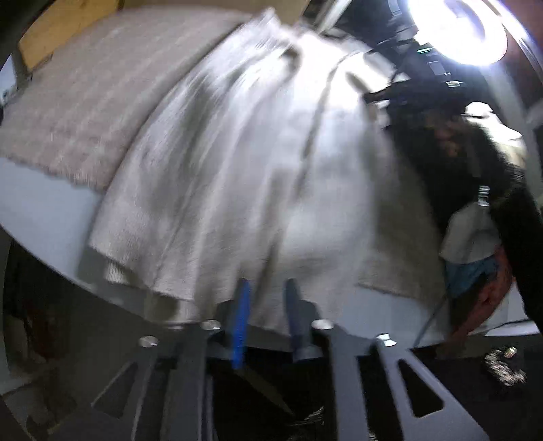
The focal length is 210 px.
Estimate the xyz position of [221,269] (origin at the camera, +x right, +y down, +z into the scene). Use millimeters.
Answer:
(-32, 28, 134)

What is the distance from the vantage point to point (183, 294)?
4.73 inches

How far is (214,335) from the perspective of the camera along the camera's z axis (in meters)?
0.07

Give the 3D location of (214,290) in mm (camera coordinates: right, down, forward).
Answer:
(-36, 42, 129)

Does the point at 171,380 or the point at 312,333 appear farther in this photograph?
the point at 312,333

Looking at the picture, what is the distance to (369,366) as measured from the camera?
55 mm

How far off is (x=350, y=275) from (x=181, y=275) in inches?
5.53

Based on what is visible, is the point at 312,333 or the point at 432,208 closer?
the point at 312,333

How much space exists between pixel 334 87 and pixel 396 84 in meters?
0.09

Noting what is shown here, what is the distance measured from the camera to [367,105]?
0.22 m

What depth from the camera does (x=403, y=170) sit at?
9.11 inches

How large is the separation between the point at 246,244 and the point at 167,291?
0.206 feet

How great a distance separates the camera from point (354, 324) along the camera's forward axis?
0.564 ft

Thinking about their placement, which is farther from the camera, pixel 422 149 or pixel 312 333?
pixel 422 149

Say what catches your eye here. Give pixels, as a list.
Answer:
- sweater (237,170)
- person (475,163)
- bright lamp (464,26)

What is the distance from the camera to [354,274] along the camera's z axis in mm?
177

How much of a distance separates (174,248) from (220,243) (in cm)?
3.2

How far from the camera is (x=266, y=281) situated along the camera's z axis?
0.14 metres
